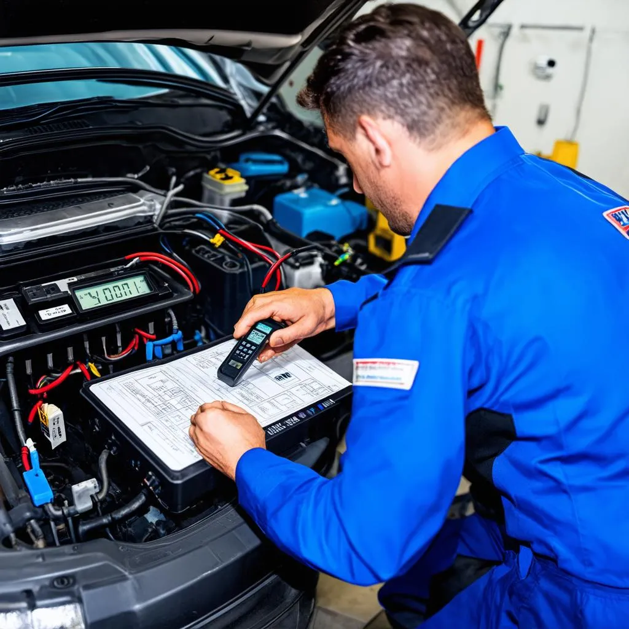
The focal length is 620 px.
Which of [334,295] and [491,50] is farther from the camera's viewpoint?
[491,50]

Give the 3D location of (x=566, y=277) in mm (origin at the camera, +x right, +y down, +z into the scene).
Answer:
(382, -55, 932)

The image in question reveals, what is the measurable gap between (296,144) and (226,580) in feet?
5.10

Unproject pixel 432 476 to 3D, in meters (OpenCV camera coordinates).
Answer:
(0.17, 0.23, 0.88)

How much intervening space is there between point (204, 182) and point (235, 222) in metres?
0.25

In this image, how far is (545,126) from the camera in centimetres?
316

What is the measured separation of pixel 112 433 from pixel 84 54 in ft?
4.24

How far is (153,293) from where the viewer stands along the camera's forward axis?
1.37 metres

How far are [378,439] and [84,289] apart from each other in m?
0.75

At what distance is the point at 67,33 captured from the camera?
4.58 feet

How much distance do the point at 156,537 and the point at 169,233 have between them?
0.76 m

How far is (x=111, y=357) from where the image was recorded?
1.38 m

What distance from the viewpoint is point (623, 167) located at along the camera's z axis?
298 cm

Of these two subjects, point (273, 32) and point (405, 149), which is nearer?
point (405, 149)

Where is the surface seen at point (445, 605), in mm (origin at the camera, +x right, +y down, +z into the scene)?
(296, 660, 1396)

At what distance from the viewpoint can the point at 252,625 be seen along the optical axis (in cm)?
112

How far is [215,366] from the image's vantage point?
1335 millimetres

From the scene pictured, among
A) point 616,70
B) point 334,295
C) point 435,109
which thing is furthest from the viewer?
point 616,70

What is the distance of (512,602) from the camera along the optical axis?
119 centimetres

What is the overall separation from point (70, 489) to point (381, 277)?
0.84 m

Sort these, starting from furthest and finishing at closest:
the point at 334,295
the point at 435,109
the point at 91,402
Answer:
the point at 334,295, the point at 91,402, the point at 435,109

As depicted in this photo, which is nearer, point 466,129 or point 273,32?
point 466,129

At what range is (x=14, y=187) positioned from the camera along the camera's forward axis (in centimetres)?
149
